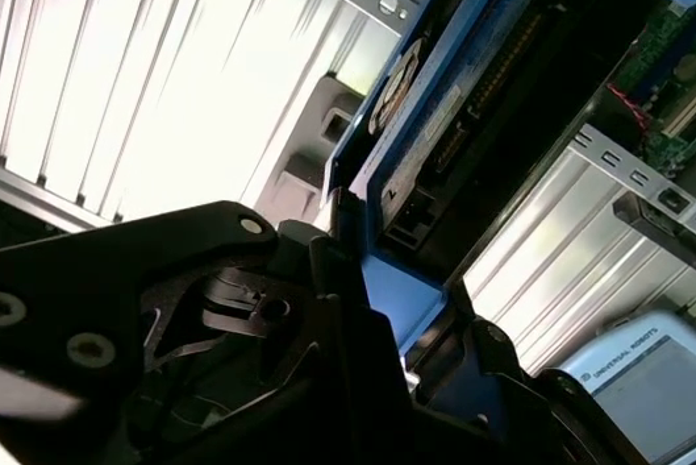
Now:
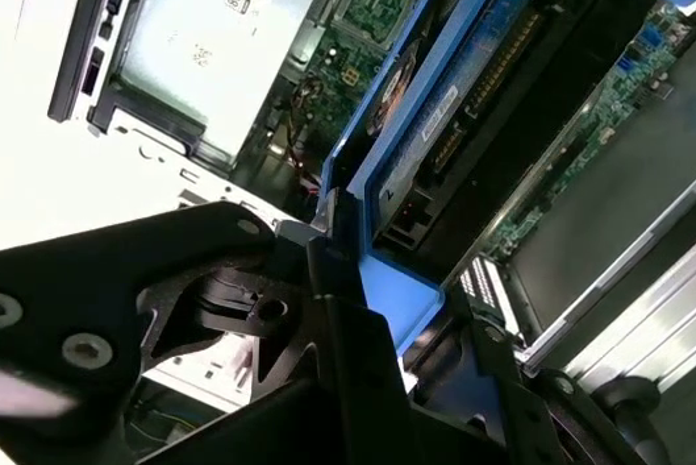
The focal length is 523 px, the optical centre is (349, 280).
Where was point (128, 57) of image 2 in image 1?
out of view
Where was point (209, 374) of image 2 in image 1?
hidden
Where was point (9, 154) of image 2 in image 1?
[139, 69]
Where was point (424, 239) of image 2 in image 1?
moved
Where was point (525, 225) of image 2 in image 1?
[694, 145]
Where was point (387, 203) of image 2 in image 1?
moved
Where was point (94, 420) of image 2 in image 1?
on the gripper
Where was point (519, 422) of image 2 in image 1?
on the gripper
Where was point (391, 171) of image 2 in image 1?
moved
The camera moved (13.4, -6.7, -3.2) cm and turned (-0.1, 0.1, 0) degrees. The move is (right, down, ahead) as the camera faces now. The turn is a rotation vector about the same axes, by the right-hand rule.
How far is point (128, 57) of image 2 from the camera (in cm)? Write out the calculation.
Same point in image 1: out of view, so can't triangulate
Depth ~ 28.0 cm
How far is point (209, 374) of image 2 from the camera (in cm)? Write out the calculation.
Same point in image 1: hidden, so can't triangulate
Depth ~ 61.3 cm
